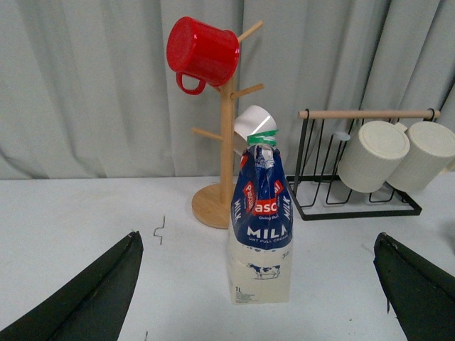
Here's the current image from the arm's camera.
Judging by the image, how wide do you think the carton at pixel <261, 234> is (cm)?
6.8 centimetres.
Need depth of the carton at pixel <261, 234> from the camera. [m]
0.277 metres.
